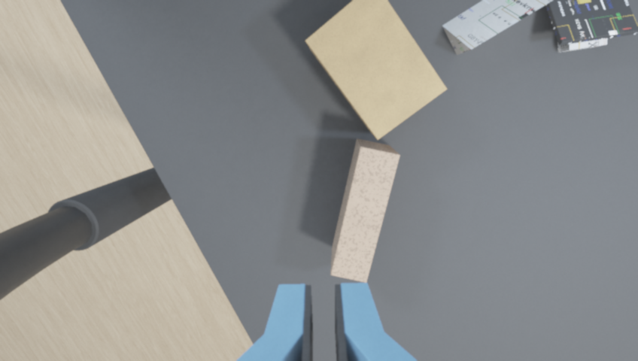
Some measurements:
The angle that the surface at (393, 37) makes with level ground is 0 degrees.
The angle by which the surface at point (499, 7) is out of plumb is 40 degrees.
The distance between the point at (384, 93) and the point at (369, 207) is 145 mm.
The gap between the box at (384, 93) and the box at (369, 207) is 12 mm.
